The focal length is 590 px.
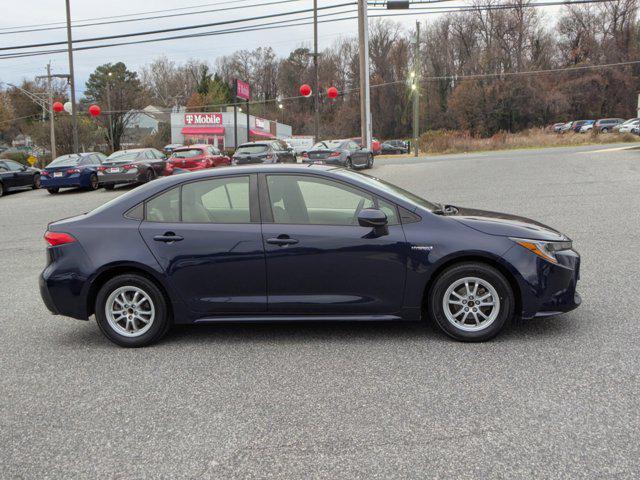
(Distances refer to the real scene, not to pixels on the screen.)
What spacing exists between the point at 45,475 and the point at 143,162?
19.2 meters

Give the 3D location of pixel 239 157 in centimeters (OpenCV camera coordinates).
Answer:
(-309, -317, 2270)

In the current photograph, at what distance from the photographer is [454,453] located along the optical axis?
316cm

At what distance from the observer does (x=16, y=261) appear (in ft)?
30.5

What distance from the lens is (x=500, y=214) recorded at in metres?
5.57

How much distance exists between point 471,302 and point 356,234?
1091mm

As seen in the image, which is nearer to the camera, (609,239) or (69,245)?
(69,245)

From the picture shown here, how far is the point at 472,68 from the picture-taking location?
255 feet

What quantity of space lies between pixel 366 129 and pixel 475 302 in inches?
1027

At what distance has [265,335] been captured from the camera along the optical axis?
17.4 feet

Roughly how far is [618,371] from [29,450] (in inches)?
151

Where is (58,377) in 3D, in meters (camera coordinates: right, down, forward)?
(-1.99, 1.05, 4.50)

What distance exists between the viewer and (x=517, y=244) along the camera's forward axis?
480 centimetres

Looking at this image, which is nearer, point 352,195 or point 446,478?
point 446,478

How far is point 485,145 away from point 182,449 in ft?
125

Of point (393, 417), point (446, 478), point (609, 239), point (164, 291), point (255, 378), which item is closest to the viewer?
point (446, 478)

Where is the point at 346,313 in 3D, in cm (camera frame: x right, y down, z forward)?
(22, 61, 493)

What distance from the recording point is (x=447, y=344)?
484 centimetres

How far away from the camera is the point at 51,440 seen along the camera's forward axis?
11.4ft

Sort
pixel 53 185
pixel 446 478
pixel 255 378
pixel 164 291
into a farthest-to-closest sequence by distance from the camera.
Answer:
pixel 53 185 > pixel 164 291 > pixel 255 378 > pixel 446 478

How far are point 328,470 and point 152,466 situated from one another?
939 millimetres

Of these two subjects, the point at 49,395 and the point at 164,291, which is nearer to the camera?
the point at 49,395

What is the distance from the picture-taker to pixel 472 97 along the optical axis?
73500 millimetres
